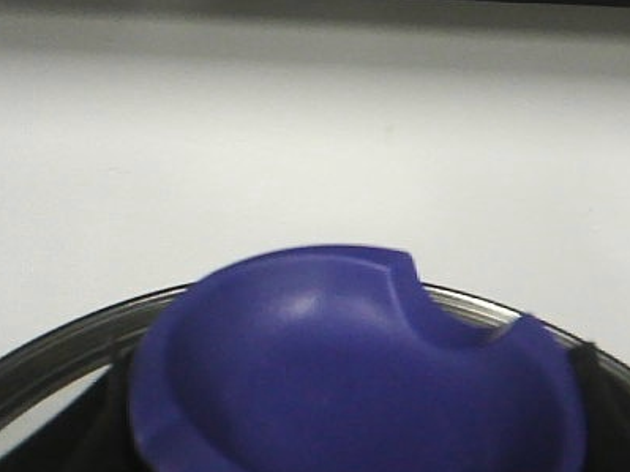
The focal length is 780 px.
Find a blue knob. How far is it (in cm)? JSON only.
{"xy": [352, 433], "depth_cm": 10.8}
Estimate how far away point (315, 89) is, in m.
0.36
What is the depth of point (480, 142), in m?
0.37
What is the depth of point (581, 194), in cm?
38.4
